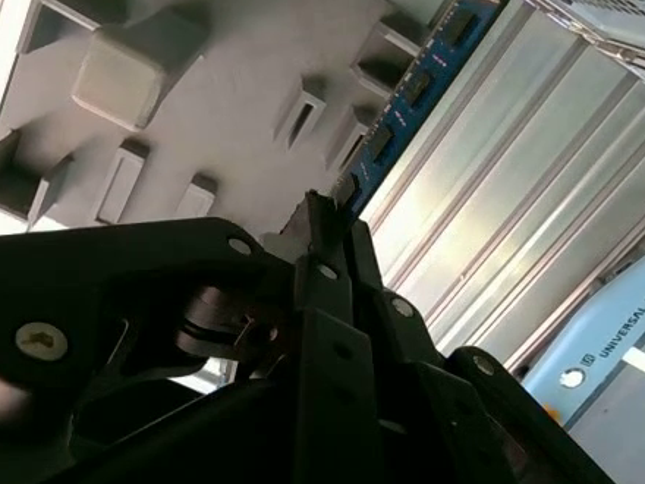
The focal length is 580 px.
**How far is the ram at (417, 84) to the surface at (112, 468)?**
Around 12.4 cm.

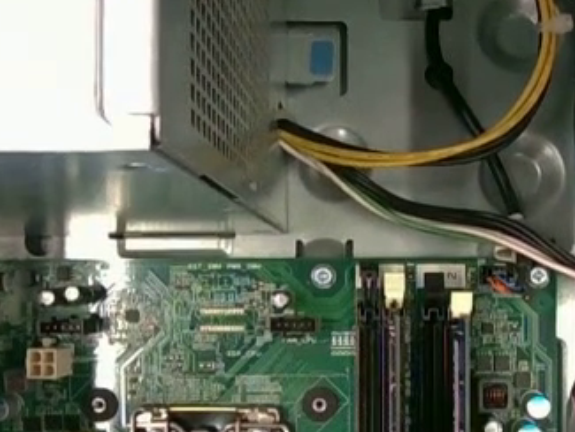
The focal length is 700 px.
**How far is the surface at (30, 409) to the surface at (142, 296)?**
Around 5.5 cm.

